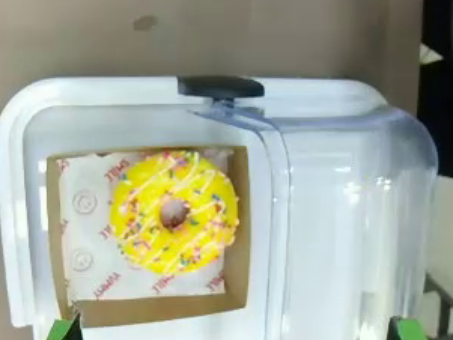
Question: How wide does the hand have to open to take the yellow donut, in centimeters? Reply in plain English.
Answer: Best guess: 9 cm.

Question: Camera-to-yellow donut range, in centimeters? Reply in plain English.
Answer: Somewhere near 39 cm.

